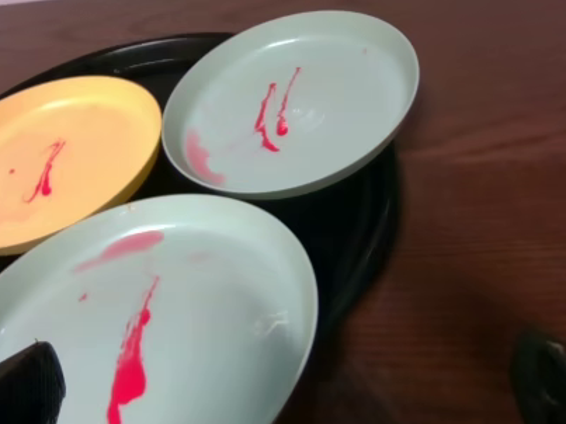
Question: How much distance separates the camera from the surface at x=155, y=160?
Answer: 0.33 m.

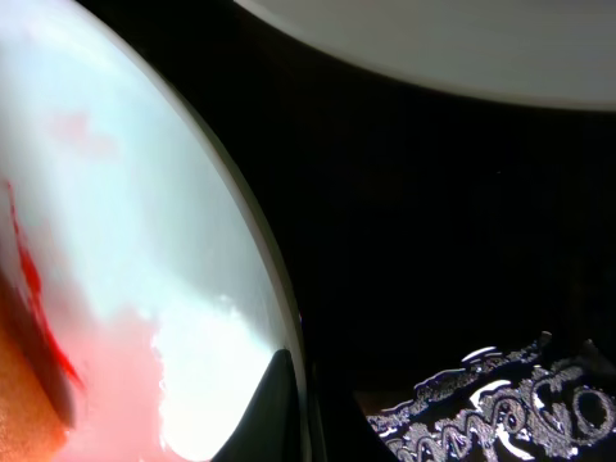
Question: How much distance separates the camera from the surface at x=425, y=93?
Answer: 0.07 m.

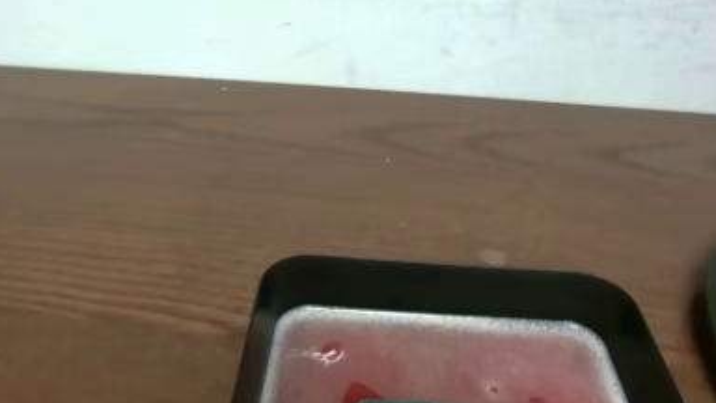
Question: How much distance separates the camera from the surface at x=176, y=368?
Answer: 0.30 m.

